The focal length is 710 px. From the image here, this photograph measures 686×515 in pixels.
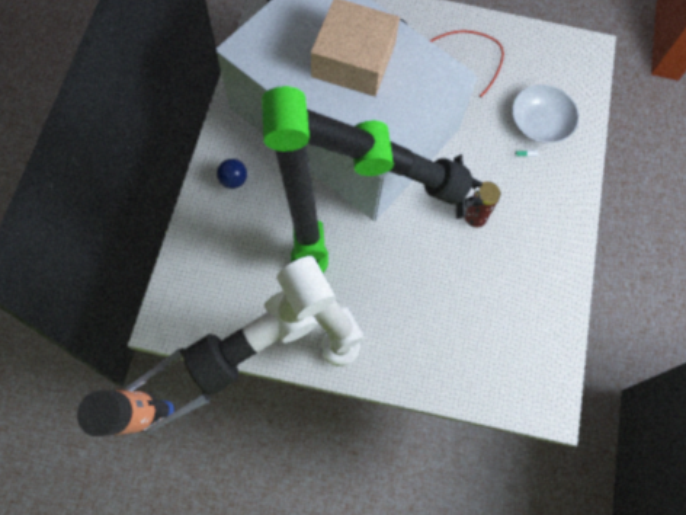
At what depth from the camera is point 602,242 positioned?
7.394 ft

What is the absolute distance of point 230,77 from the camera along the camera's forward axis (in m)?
1.506

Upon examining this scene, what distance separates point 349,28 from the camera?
1.375m

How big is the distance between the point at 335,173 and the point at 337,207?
92 millimetres

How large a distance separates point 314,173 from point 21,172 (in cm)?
117.2

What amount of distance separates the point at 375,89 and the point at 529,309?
0.561 m

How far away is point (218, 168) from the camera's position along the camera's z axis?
60.46 inches

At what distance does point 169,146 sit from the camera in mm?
1983

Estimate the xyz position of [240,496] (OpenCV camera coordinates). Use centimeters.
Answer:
(-27.7, 64.8, 196.6)

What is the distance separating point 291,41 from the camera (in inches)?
57.56

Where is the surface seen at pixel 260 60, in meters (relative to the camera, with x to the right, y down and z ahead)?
(-0.166, -0.399, 1.444)

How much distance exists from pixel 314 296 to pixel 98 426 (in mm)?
339

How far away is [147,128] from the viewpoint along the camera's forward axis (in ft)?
5.862

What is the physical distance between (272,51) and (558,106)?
2.265ft

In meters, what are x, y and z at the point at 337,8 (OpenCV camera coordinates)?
(-0.010, -0.489, 1.391)

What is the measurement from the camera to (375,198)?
1457 mm

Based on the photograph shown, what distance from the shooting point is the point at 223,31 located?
2483 millimetres
